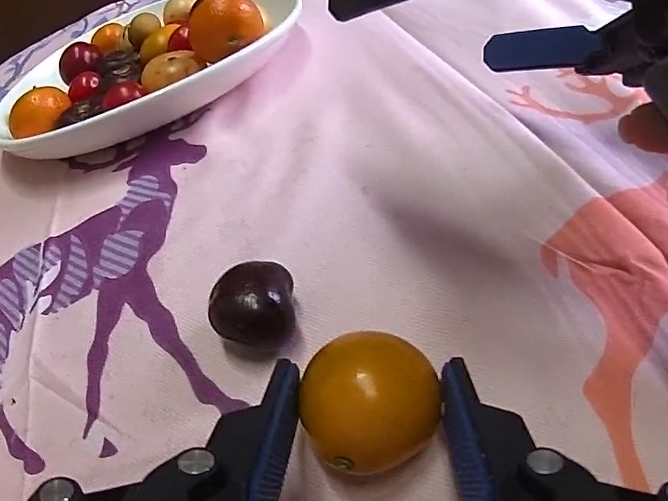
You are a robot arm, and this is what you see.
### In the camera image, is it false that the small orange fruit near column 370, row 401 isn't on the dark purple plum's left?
no

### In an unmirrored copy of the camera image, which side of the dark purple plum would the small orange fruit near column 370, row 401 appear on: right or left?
right

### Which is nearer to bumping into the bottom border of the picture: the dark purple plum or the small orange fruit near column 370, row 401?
the small orange fruit

